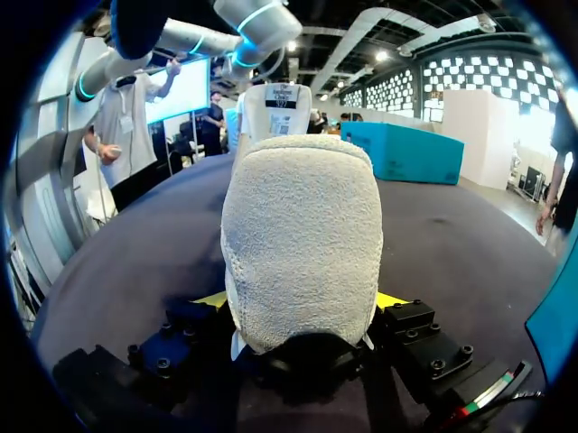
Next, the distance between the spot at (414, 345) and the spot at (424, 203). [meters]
0.327 meters.
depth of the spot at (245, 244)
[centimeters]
7.3 centimeters.
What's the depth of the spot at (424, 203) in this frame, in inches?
12.1 inches.
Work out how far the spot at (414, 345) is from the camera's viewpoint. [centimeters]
5.3 centimeters.
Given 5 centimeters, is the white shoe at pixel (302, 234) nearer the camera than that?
No.
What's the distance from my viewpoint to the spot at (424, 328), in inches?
2.5 inches.
